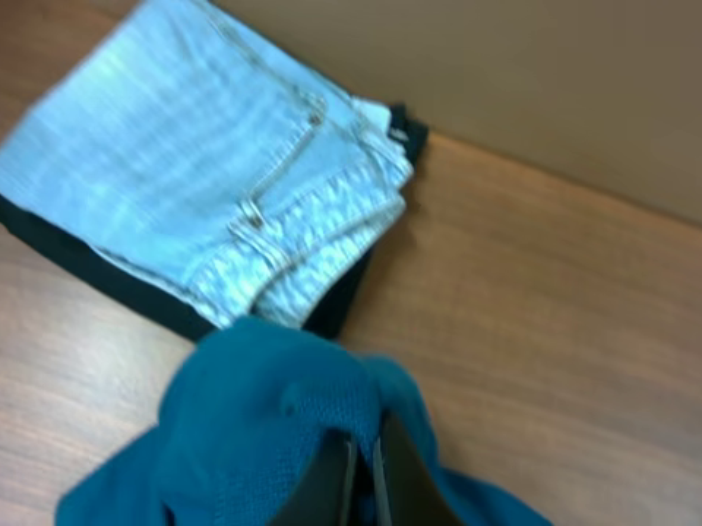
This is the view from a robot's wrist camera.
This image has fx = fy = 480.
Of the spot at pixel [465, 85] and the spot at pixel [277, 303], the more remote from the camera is the spot at pixel [465, 85].
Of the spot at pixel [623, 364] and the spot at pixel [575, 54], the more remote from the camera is the spot at pixel [623, 364].
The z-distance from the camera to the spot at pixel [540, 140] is 441 mm.
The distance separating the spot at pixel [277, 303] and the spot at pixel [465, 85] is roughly 256 mm.
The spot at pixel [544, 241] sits 445 mm from the camera.
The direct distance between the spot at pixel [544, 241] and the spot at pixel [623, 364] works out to 129 mm.
